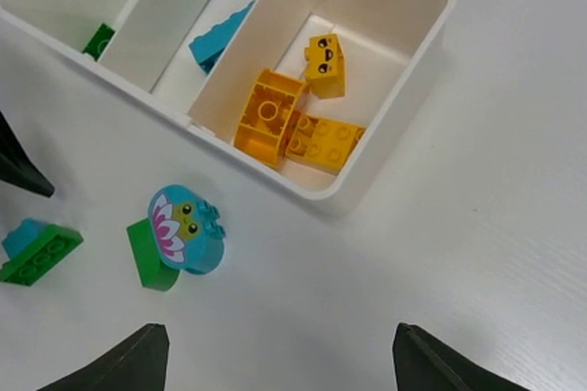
In which direction, leftward or rightward from the camera, would a sideways sweep of the cyan-blue lego @ <206, 49> bring it into contact with the green lego @ <56, 242>?
1: leftward 2: rightward
Answer: 1
After rotating this photo by 180 degrees, is the green lego @ <56, 242> to the right or left of the cyan-blue lego @ <206, 49>?
1: right 2: left
Answer: 1
